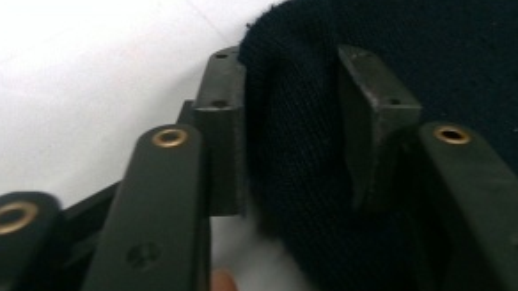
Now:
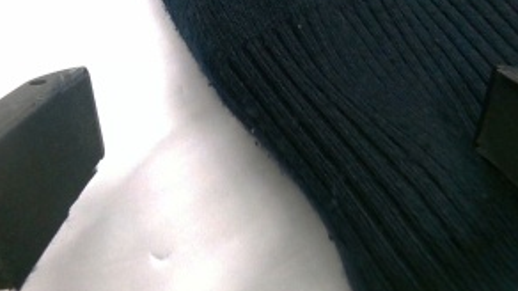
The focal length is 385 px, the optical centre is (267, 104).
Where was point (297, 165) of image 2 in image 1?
moved
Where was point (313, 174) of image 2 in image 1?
moved
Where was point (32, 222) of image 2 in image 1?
on the gripper
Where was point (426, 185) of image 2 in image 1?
moved
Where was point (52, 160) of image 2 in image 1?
on the gripper
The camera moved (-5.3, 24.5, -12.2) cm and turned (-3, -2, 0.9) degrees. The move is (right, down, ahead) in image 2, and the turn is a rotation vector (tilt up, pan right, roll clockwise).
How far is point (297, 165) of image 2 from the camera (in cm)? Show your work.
Same point in image 1: it moved, so can't triangulate
Depth ≈ 9.1 cm
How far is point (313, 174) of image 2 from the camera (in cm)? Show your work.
Same point in image 1: it moved, so can't triangulate
Depth ≈ 9.0 cm
